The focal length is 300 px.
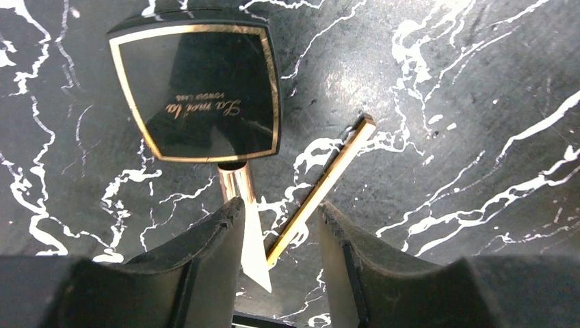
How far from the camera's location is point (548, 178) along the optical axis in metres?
0.19

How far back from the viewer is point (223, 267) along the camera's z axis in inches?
3.80

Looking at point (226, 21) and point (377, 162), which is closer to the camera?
point (226, 21)

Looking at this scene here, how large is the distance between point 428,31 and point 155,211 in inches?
7.36

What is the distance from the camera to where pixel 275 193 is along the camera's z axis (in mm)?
188

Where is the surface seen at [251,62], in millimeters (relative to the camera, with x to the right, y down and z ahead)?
(-13, -41, 115)

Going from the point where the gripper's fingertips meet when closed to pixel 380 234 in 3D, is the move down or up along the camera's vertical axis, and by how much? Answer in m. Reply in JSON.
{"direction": "down", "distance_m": 0.032}

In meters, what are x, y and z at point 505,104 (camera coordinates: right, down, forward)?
(0.114, -0.032, 0.151)

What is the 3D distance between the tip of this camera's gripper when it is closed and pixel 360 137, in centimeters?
5.4

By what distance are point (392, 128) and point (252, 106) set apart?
79 millimetres

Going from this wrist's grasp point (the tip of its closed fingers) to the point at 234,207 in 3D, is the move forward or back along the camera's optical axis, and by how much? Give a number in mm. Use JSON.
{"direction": "back", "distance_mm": 23}

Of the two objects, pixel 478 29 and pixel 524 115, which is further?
pixel 524 115

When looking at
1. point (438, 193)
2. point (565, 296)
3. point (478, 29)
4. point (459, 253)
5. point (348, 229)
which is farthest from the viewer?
point (459, 253)

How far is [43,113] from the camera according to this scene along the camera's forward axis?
0.483 feet

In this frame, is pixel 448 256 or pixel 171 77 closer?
pixel 171 77

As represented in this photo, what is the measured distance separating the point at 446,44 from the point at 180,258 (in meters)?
0.14

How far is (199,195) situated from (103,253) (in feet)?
0.35

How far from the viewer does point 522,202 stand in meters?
0.20

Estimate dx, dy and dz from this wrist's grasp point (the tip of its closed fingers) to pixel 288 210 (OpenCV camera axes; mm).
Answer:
(5, 11, 50)

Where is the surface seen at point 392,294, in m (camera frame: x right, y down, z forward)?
(0.018, 0.021, 0.048)

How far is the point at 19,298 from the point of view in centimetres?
3.0

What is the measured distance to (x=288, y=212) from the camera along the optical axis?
201mm

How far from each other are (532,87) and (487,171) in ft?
0.18

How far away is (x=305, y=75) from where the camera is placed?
0.14m

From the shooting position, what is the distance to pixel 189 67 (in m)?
0.12

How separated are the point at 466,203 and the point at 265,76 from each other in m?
0.17

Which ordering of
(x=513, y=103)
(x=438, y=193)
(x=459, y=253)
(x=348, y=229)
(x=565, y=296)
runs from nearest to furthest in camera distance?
(x=565, y=296) → (x=348, y=229) → (x=513, y=103) → (x=438, y=193) → (x=459, y=253)
